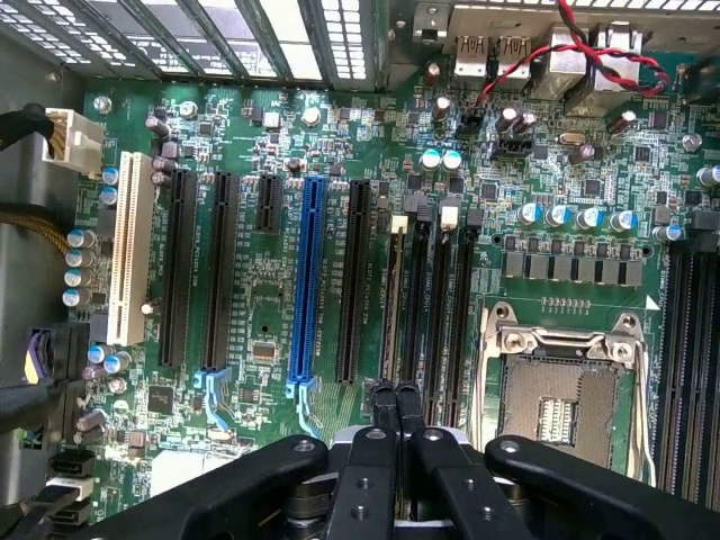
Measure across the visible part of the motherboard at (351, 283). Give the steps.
Actual size ~ 27.2 cm
Edge pixels: (66, 302), (669, 263)
Size in the image = sqrt((669 - 66)**2 + (302 - 263)**2) = 604 px
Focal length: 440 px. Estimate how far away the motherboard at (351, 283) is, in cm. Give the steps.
Depth = focal length * actual size / size in the image = 440 * 27.2 / 604 = 19.8 cm
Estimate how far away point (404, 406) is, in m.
0.138
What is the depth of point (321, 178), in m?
0.194
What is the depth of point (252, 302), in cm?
20.5
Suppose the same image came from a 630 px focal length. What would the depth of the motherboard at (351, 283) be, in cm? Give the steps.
Depth = focal length * actual size / size in the image = 630 * 27.2 / 604 = 28.4 cm
